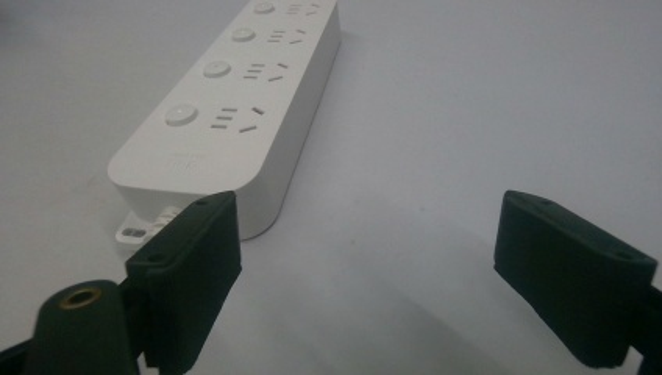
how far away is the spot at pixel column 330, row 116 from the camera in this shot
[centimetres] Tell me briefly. It's about 20.8 cm away.
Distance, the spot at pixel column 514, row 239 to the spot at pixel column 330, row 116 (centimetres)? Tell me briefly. Estimated: 14.2 cm.
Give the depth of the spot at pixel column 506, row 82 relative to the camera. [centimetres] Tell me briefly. I'd say 22.4 cm.
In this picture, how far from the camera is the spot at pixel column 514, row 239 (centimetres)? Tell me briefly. I'd estimate 8.6 cm.
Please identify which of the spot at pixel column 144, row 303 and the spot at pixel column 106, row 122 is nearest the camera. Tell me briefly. The spot at pixel column 144, row 303 is nearer.
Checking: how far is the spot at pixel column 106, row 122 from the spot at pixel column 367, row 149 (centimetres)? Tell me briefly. It comes to 16.8 cm.
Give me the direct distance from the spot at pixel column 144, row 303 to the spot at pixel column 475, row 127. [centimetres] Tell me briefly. About 18.5 cm.
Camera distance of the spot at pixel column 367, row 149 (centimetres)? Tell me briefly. 18.6 cm or so.
